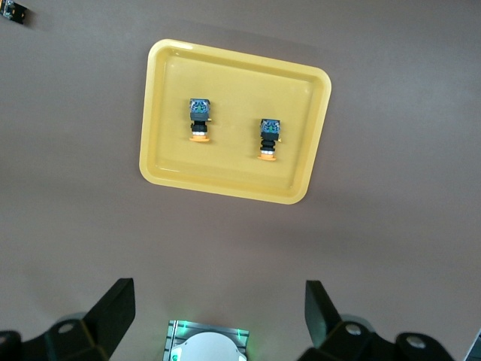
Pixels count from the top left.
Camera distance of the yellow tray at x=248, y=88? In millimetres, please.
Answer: I'd estimate 555 millimetres.
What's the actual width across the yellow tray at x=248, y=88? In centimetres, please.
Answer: Roughly 33.4 centimetres.
